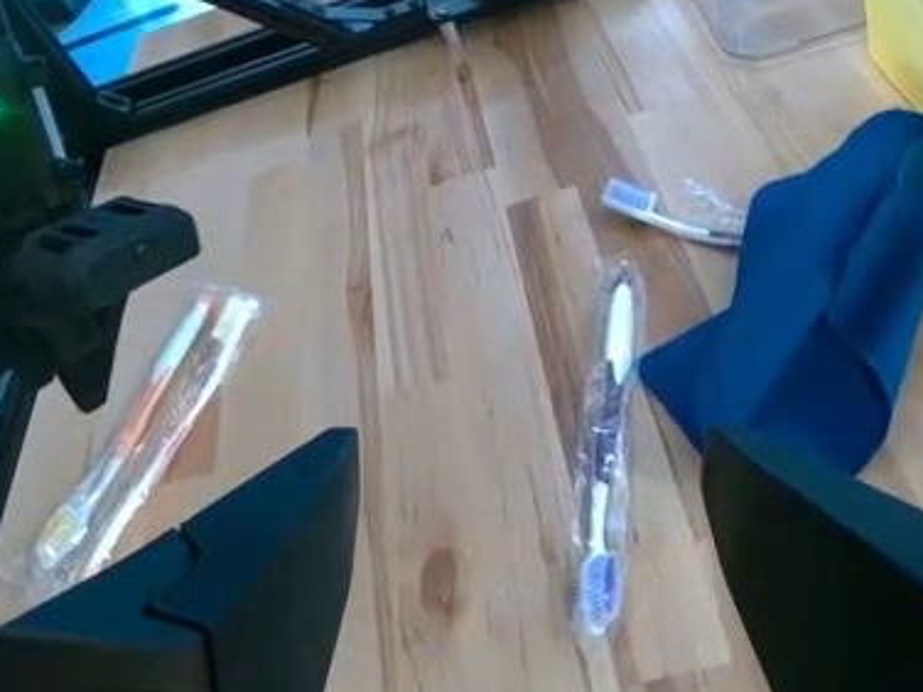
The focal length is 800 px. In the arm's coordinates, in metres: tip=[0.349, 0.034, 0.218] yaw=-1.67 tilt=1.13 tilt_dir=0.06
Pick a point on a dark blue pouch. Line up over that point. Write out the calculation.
Dark blue pouch: pixel (823, 317)
Where the gripper would land: below the image
Gap right in the image ≈ 0.084 m
Gap up in the image ≈ 0.175 m
Image right, in the arm's axes = (cos(yaw), sin(yaw)) = (cos(-1.67), sin(-1.67)) = (-0.099, -0.995)
Image up, in the arm's axes = (-sin(yaw), cos(yaw)) = (0.995, -0.099)
Move = gap right × image right + gap up × image up = 0.084 × (-0.099, -0.995) + 0.175 × (0.995, -0.099) = (0.166, -0.101) m
Target = tip + move = (0.349, 0.034) + (0.166, -0.101) = (0.515, -0.067) m
Length of the move = √(0.166² + (-0.101)²) = 0.194 m
Lined up to begin with (within 0.02 m)? 0.194 ≥ 0.02, so no
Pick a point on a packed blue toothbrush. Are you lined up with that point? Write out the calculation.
Packed blue toothbrush: pixel (602, 455)
Where the gripper would land: below the image
Gap right in the image ≈ -0.022 m
Gap up in the image ≈ 0.134 m
Image right, in the arm's axes = (cos(yaw), sin(yaw)) = (cos(-1.67), sin(-1.67)) = (-0.099, -0.995)
Image up, in the arm's axes = (-sin(yaw), cos(yaw)) = (0.995, -0.099)
Move = gap right × image right + gap up × image up = -0.022 × (-0.099, -0.995) + 0.134 × (0.995, -0.099) = (0.136, 0.009) m
Target = tip + move = (0.349, 0.034) + (0.136, 0.009) = (0.485, 0.043) m
Length of the move = √(0.136² + 0.009²) = 0.136 m
Lined up (within 0.02 m)? 0.136 ≥ 0.02, so no
